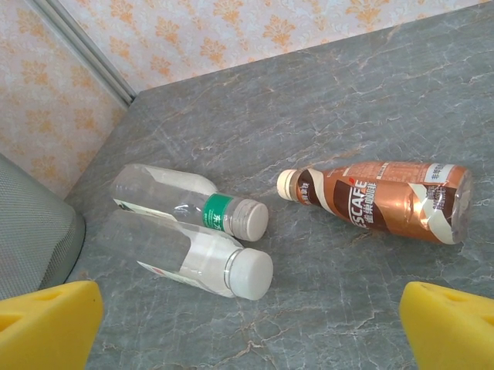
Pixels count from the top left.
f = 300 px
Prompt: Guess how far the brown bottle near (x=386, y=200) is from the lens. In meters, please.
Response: 0.224m

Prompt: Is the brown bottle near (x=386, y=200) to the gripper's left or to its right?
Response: Right

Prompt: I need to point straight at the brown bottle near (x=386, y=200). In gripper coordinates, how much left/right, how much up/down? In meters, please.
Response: Right 0.101m, down 0.038m

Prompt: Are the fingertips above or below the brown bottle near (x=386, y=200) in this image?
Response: Below

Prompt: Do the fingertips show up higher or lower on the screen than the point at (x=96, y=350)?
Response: Higher

